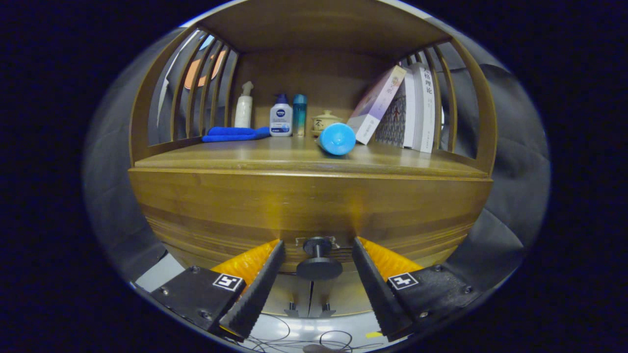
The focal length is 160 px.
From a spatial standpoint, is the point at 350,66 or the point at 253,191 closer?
the point at 253,191

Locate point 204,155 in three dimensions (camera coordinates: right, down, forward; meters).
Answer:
(-0.120, -0.029, 0.133)

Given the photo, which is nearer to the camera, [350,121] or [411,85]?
[411,85]

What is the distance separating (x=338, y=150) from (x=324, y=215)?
6.7 centimetres

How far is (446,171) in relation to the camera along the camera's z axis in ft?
0.410

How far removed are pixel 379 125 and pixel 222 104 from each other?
0.468 meters

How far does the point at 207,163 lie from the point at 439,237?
0.285m

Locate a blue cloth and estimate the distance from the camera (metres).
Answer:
(233,133), 0.289 metres

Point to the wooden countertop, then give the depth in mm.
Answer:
[235,160], 113 mm

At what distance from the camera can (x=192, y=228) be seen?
126 millimetres

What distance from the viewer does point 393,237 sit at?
0.461 feet

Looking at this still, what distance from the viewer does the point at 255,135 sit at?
0.982 feet

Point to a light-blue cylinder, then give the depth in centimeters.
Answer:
(337, 138), 13.8 centimeters

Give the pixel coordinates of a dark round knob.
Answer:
[319, 265]

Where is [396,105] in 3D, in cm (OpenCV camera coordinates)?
(19.2, -20.9, 31.3)

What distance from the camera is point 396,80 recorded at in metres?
0.235

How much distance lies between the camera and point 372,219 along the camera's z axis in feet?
0.423

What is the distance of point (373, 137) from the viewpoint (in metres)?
0.450

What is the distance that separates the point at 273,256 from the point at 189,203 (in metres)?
0.101

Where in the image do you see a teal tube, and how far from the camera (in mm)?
(299, 114), 397 mm

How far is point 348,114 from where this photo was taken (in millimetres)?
425

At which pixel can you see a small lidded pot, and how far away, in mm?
[326, 120], 356 mm

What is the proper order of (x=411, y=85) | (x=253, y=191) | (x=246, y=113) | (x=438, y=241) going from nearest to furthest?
(x=253, y=191) < (x=438, y=241) < (x=411, y=85) < (x=246, y=113)
